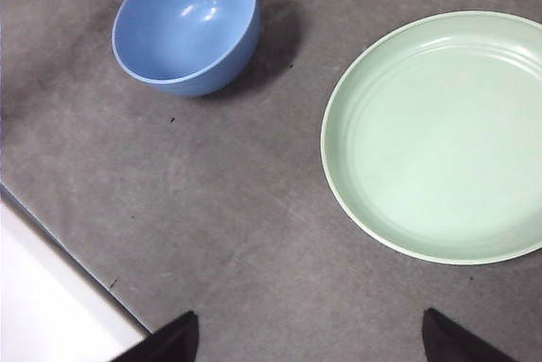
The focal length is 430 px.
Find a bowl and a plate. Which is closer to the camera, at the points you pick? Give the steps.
Bowl: pixel (187, 40), depth ≈ 42.5 cm
Plate: pixel (465, 135), depth ≈ 32.8 cm
Depths: 32.8 < 42.5
Answer: plate
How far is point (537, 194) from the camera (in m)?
0.30
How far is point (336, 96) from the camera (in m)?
0.34
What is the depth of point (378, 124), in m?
0.35
